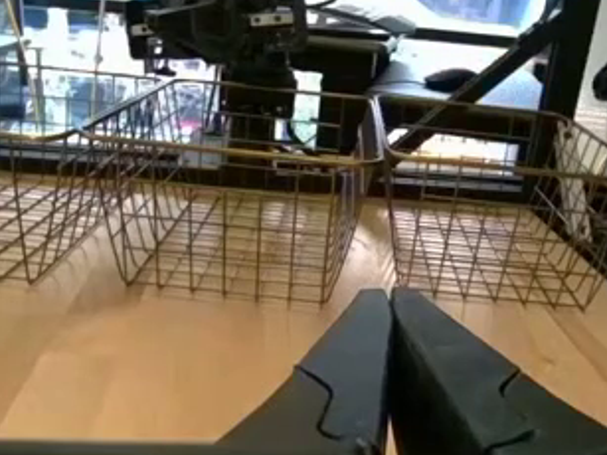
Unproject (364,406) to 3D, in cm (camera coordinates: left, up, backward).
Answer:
(-0.6, -1.9, -6.8)

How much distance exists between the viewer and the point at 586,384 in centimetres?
42.5

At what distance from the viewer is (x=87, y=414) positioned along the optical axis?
36.0 centimetres

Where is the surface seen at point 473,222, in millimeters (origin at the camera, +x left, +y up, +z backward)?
(-188, 6, -699)

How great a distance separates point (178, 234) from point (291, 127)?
240mm

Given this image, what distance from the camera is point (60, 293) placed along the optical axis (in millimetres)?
483

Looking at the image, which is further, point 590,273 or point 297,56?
point 297,56

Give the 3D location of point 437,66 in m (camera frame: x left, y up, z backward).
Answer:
(-0.272, 0.326, -1.272)

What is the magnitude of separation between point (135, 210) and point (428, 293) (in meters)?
0.30

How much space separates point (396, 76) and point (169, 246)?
2.391 feet

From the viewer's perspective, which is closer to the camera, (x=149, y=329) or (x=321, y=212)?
(x=149, y=329)

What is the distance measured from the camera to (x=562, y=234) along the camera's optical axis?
0.69 m

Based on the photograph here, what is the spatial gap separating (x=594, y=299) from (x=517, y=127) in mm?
311

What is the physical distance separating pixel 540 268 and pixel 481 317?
13.3 cm

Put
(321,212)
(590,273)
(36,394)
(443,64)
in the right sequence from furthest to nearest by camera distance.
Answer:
1. (443,64)
2. (321,212)
3. (590,273)
4. (36,394)

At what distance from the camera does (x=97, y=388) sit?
382 millimetres

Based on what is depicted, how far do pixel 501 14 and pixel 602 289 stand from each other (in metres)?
2.96

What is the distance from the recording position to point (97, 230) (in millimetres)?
595

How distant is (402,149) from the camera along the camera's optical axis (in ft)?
2.44

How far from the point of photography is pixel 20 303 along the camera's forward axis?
0.47m

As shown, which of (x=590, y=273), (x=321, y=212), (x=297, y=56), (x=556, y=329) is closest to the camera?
(x=556, y=329)

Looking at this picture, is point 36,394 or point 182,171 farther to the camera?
point 182,171

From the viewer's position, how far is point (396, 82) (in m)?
1.12
